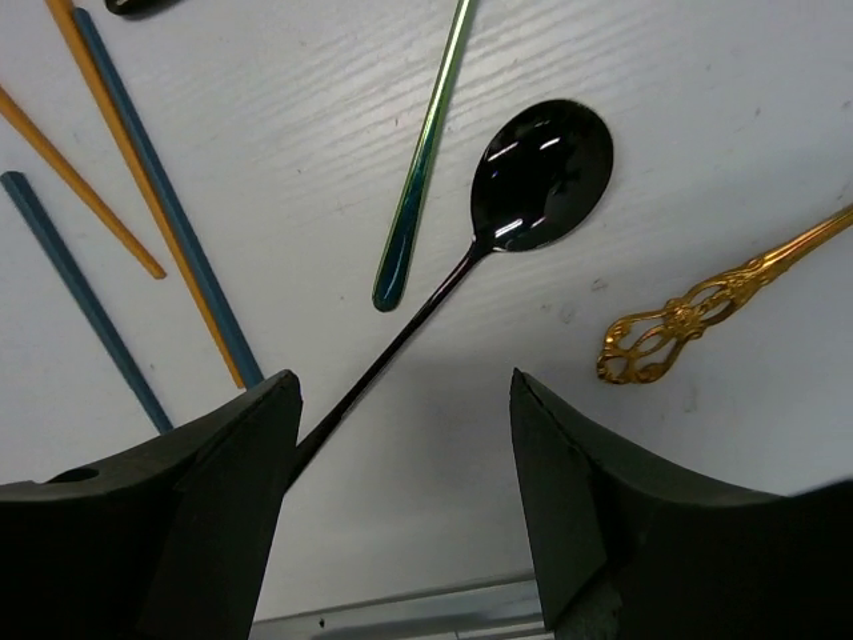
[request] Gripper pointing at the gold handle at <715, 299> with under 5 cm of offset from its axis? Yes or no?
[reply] No
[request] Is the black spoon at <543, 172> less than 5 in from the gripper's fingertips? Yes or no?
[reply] Yes
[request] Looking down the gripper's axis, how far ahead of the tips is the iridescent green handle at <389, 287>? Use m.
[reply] ~0.054 m
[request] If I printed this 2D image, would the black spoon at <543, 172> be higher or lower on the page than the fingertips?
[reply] Higher
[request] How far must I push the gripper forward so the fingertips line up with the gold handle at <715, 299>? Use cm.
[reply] ~3.8 cm
